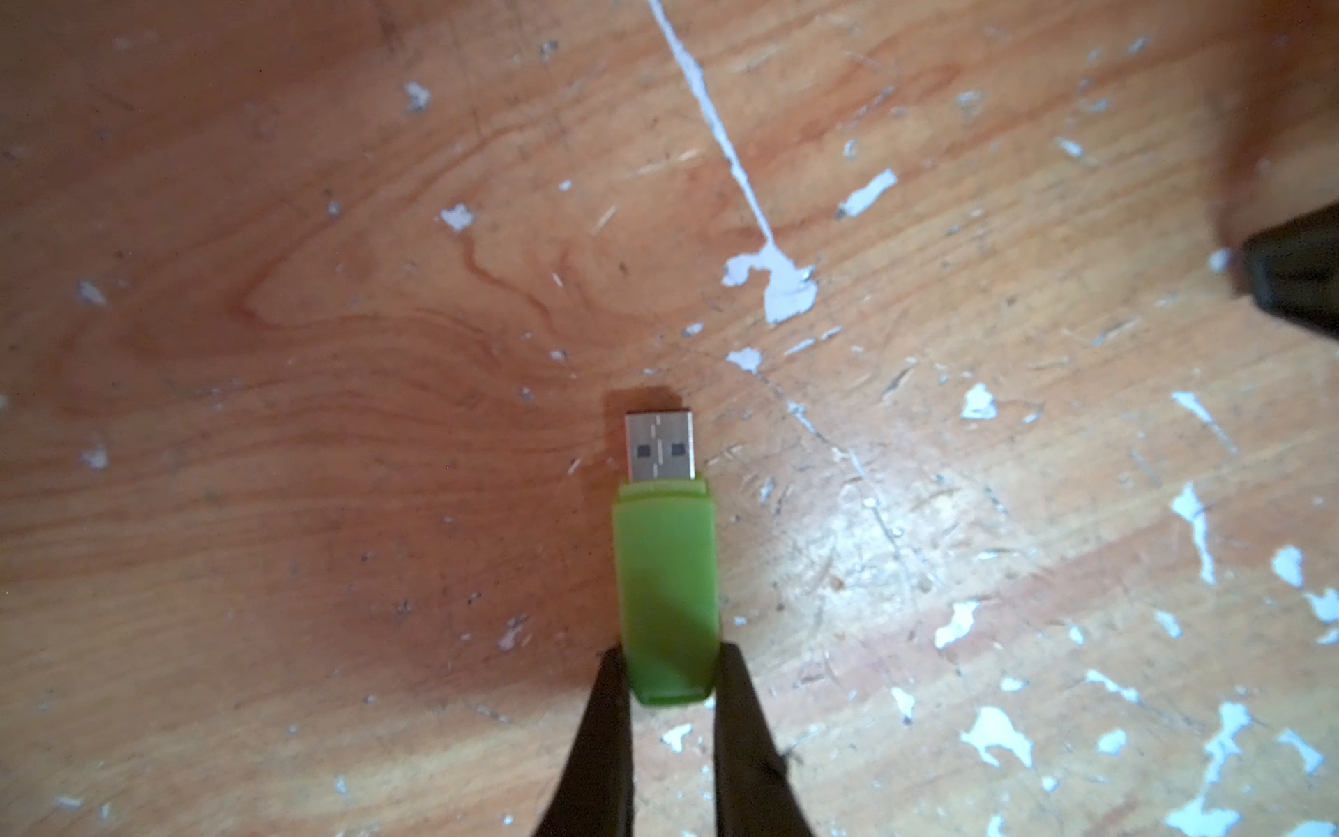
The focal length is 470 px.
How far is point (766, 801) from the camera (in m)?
0.060
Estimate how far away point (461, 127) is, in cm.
7.4
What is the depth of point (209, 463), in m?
0.083
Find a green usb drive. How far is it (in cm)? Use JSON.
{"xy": [665, 579], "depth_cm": 8.6}
